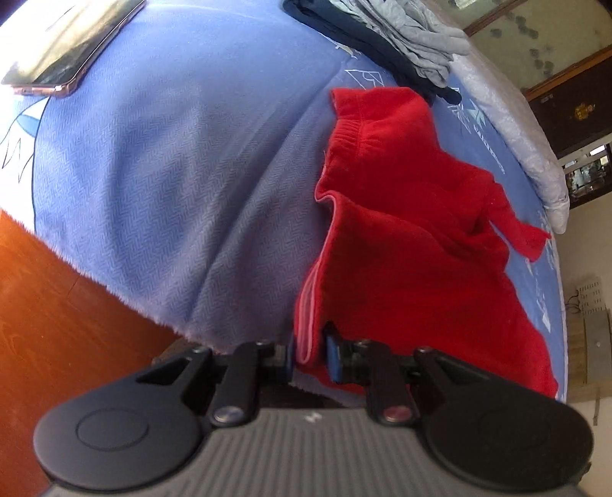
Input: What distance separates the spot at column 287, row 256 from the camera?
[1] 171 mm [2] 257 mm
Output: [1] 171 mm
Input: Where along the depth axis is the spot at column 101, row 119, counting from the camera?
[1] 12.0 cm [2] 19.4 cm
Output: [1] 12.0 cm
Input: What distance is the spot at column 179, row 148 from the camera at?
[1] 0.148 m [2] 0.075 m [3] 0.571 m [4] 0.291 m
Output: [1] 0.148 m
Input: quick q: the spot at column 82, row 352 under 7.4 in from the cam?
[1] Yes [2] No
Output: [2] No
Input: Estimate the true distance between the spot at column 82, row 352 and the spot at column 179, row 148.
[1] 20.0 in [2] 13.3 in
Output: [1] 20.0 in
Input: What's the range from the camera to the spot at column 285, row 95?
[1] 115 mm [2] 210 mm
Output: [2] 210 mm
